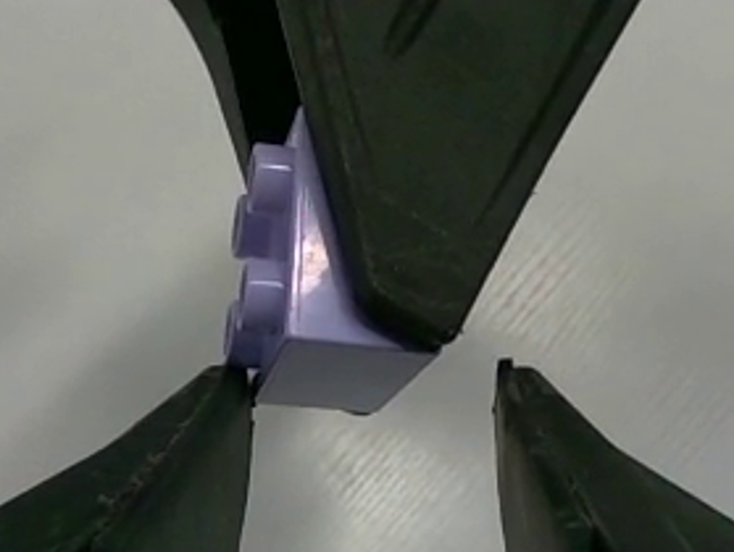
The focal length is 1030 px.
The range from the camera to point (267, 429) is forty-two centimetres.
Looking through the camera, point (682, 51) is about fifty-two centimetres away.
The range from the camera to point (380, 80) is thirteen centimetres.
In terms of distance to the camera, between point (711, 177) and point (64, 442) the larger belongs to point (711, 177).
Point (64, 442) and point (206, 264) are nine centimetres apart.
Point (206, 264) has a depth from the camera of forty-four centimetres.
